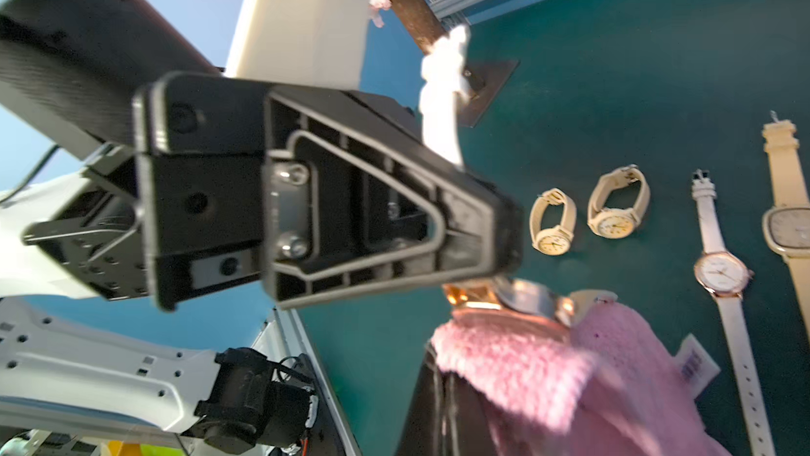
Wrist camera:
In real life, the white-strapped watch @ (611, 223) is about 7.6 centimetres long.
